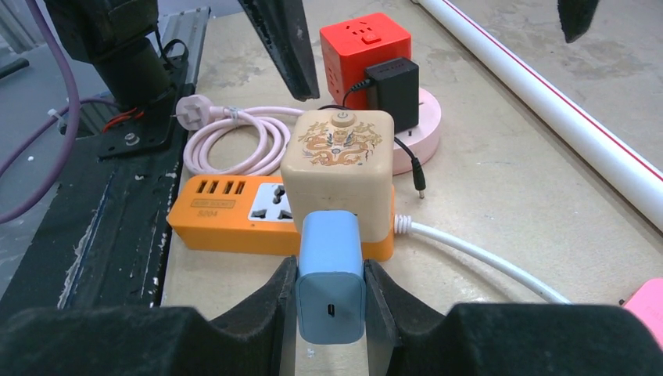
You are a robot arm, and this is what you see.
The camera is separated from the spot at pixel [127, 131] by 0.35m.
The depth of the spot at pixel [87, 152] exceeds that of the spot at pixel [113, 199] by 0.05m.
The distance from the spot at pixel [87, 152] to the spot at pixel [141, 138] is 0.06m.
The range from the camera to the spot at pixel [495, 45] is 0.35m.
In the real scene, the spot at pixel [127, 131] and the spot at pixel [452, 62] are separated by 0.36m, point to point.
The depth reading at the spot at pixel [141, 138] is 0.34m.
